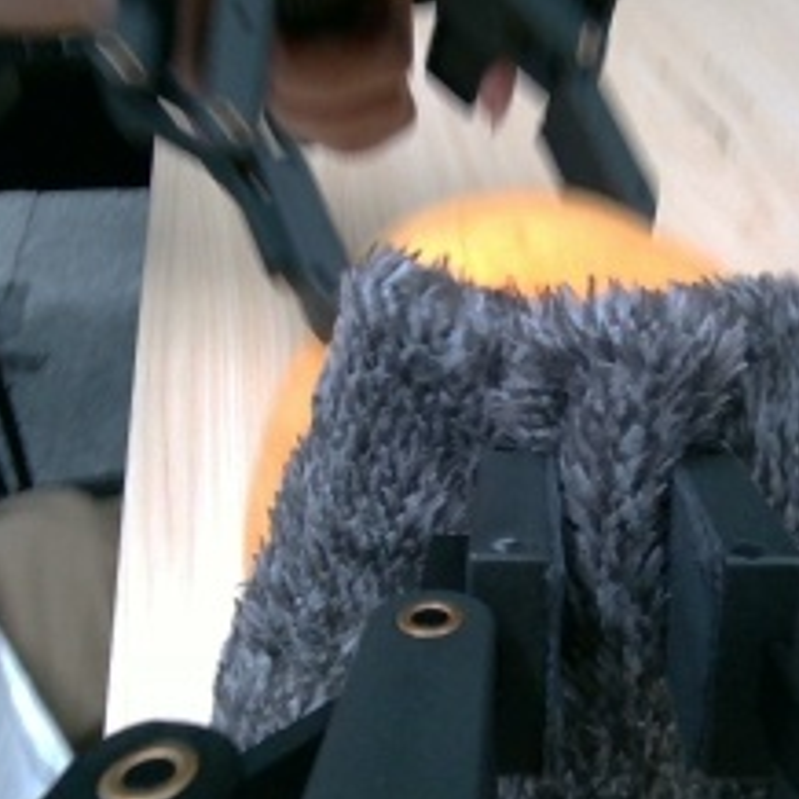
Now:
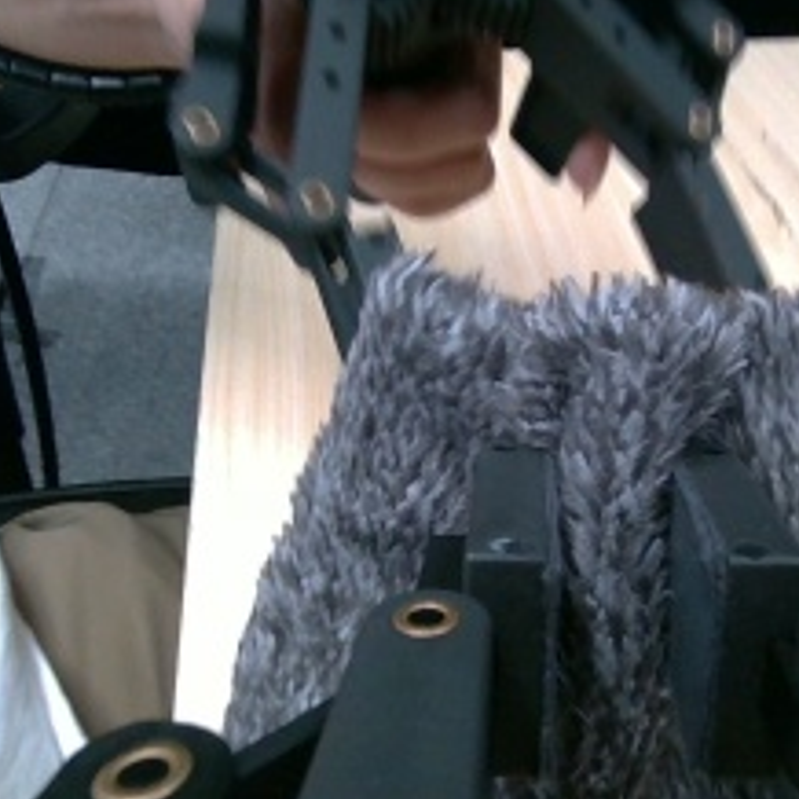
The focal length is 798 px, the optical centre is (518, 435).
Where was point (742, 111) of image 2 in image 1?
[681, 35]
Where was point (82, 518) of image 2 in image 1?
[41, 504]
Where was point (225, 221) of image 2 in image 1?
[160, 193]
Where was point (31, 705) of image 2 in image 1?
out of view
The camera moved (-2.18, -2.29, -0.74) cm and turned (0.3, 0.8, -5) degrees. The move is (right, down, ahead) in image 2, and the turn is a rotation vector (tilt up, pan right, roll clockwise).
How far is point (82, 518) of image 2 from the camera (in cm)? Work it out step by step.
In image 1: (41, 504)
Lens distortion: small
Without the rotation = (41, 504) rotated by (-0.3, -0.8, 5) degrees = (21, 466)
Shift in x = 21 - 82 = -61 px
Pixels from centre = 21 - 518 = -497 px
Depth = (focal length * move right - pixels from centre * move ahead) / shift = (798 * (-2.18) - (-497) * (-0.74)) / (-61) = (-1739.64 - 367.78) / (-61) = -2107.42 / (-61) = 34.5 cm
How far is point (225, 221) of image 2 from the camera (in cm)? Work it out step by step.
In image 1: (160, 193)
Lens distortion: small
Without the rotation = (160, 193) rotated by (-0.3, -0.8, 5) degrees = (170, 165)
Shift in y = 165 - 221 = -56 px
Pixels from centre = 165 - 435 = -270 px
Depth = (focal length * move down - pixels from centre * move ahead) / shift = (798 * (-2.29) - (-270) * (-0.74)) / (-56) = (-1827.42 - 199.8) / (-56) = -2027.22 / (-56) = 36.2 cm
